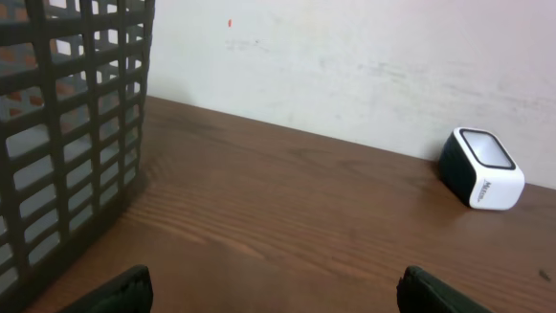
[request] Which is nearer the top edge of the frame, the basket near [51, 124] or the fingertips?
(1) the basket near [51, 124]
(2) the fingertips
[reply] (1)
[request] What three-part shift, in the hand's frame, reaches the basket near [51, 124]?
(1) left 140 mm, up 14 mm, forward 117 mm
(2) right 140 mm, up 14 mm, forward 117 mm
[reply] (1)
